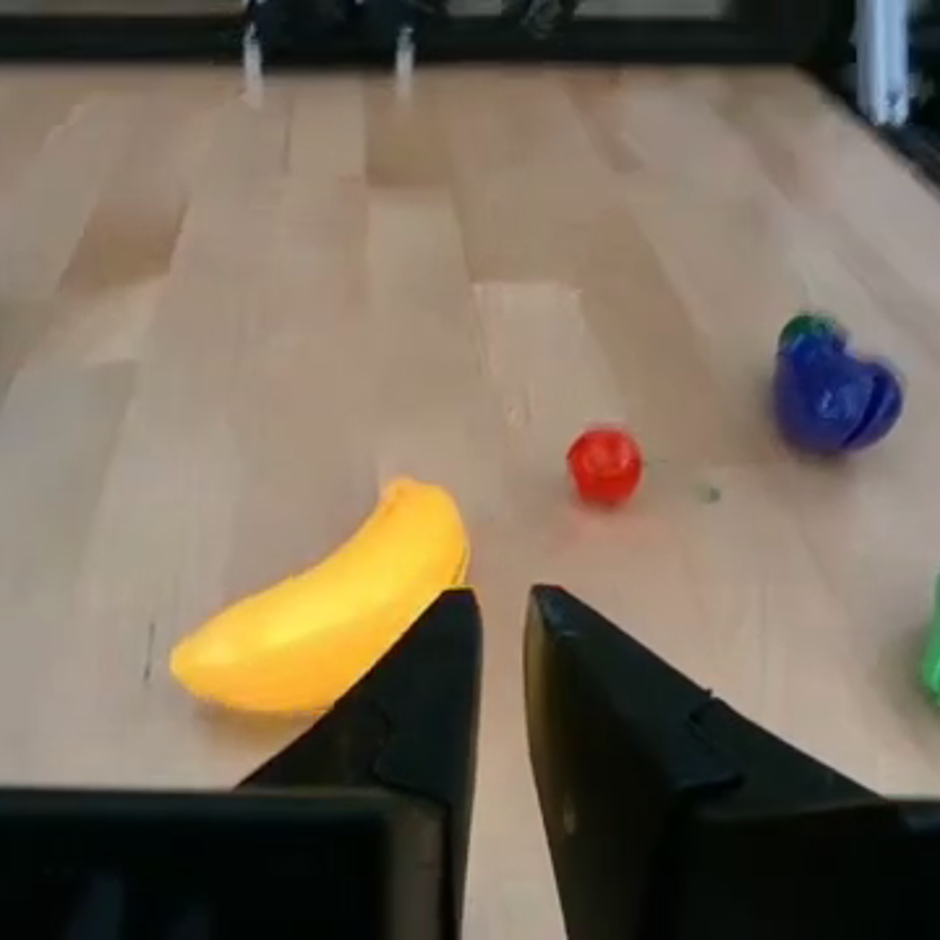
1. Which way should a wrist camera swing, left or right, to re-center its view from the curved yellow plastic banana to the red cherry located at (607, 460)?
Right
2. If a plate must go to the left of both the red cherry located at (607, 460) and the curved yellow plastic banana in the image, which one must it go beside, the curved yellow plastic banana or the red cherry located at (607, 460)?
The curved yellow plastic banana
